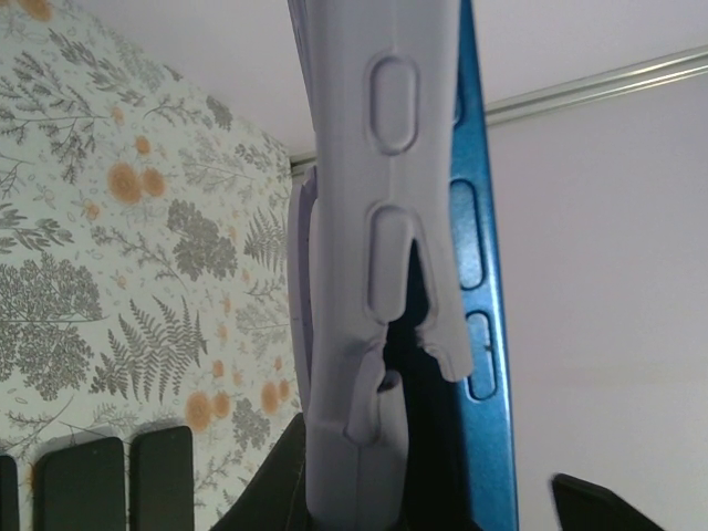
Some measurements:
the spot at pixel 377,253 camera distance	0.051 meters
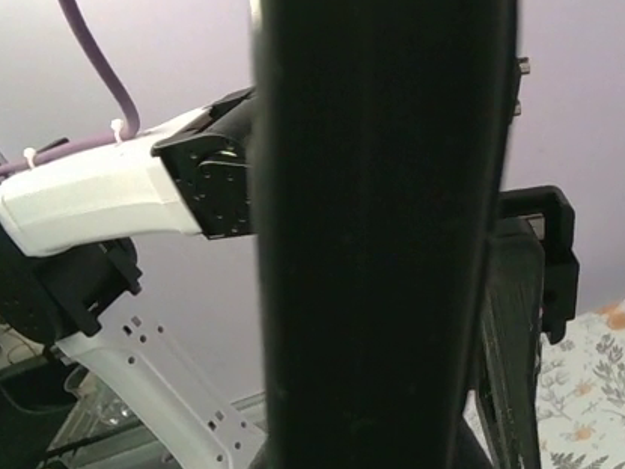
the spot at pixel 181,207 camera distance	0.349 meters
